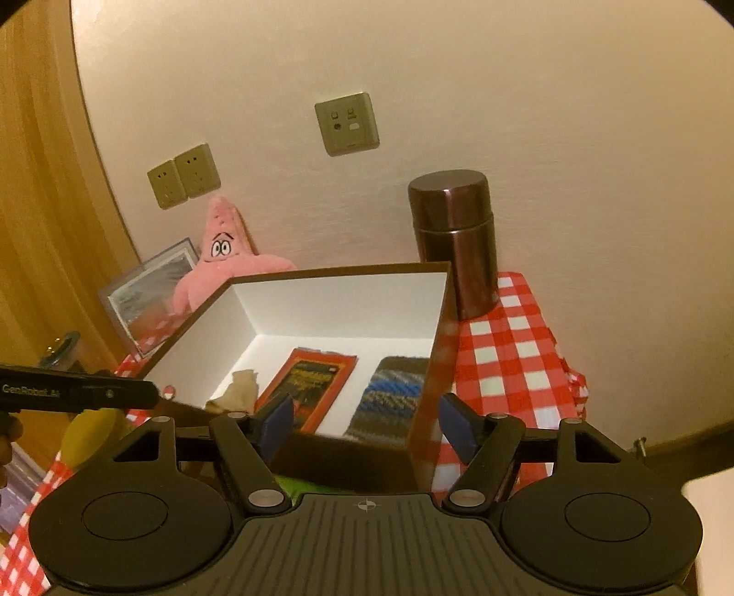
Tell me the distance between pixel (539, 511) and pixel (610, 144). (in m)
That's roughly 0.584 meters.
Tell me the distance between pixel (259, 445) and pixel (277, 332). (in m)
That's roughly 0.463 meters.
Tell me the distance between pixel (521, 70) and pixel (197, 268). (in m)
That's roughly 0.620 meters.
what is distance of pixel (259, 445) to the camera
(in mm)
I'd say 101 millimeters.
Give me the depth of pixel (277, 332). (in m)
Somewhere near 0.550 meters.
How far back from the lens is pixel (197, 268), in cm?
Close to 55.2 centimeters.
